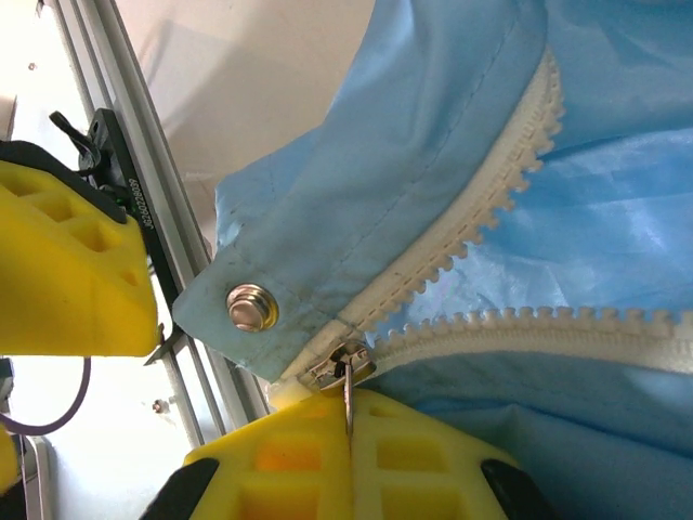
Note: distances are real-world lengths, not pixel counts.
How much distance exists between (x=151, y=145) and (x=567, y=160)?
27.9 centimetres

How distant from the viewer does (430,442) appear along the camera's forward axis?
7.1cm

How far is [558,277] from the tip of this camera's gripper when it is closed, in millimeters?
73

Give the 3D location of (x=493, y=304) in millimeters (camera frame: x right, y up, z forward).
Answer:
(46, -14, 130)

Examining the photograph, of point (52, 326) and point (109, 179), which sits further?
point (109, 179)

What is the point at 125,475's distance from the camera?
1.212ft

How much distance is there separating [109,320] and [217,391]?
163 millimetres

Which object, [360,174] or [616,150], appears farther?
[616,150]

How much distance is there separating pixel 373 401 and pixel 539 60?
0.073m

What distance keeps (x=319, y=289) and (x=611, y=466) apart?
0.064m

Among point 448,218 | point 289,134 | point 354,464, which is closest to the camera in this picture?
point 354,464

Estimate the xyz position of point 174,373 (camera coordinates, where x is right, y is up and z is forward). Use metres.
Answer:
(-0.118, -0.079, 0.294)

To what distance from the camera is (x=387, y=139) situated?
0.077 metres

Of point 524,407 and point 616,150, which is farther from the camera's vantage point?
point 616,150

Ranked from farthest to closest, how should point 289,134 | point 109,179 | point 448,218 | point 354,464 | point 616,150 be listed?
point 109,179 > point 289,134 > point 616,150 > point 448,218 > point 354,464

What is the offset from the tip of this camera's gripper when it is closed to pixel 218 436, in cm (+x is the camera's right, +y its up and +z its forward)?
(-7.9, -7.5, 16.6)

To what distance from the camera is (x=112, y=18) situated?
1.104 ft

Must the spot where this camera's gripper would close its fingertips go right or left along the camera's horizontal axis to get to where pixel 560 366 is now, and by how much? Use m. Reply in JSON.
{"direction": "right", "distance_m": 0.042}

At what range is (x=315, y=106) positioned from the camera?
18.9 centimetres

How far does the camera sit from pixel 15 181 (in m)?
0.114

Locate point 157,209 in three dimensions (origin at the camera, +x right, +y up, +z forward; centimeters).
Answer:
(-12.9, 3.5, 29.2)

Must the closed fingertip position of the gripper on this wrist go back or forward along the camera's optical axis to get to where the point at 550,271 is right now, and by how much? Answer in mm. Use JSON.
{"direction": "forward", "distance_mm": 29}

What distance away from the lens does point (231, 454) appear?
0.065 m

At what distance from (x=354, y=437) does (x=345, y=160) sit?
4.8 cm

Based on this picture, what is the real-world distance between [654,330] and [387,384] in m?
0.053

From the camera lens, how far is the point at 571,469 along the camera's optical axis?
80mm

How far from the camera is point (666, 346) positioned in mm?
76
